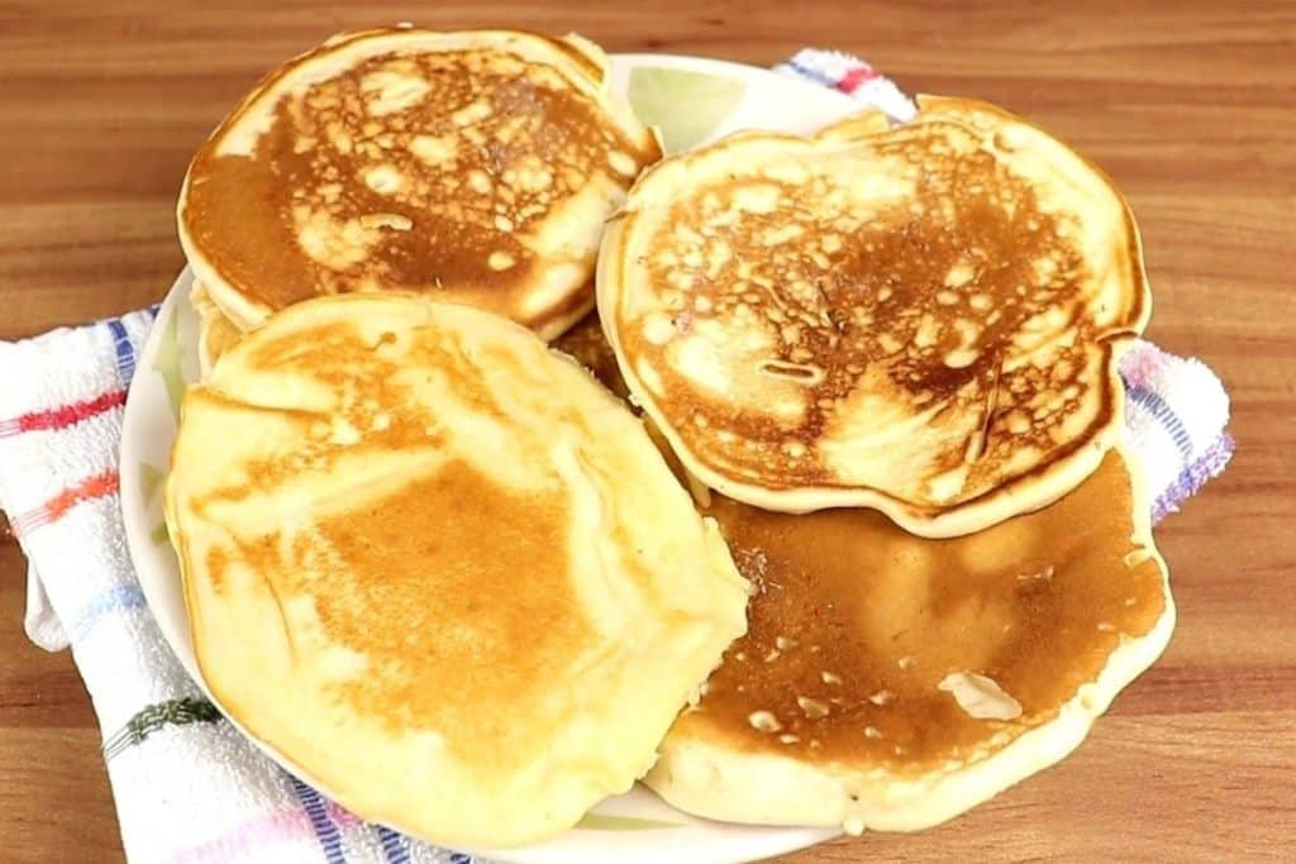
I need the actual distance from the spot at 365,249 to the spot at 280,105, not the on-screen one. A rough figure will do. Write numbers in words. sixty millimetres
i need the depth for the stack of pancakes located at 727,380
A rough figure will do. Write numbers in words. five hundred five millimetres
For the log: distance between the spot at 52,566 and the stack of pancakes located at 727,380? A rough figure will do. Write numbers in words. one hundred seventy-four millimetres
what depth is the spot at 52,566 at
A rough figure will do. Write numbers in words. five hundred twenty millimetres
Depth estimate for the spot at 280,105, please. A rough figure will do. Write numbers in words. five hundred sixty millimetres
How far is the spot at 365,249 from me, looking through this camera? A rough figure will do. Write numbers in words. five hundred twenty-seven millimetres
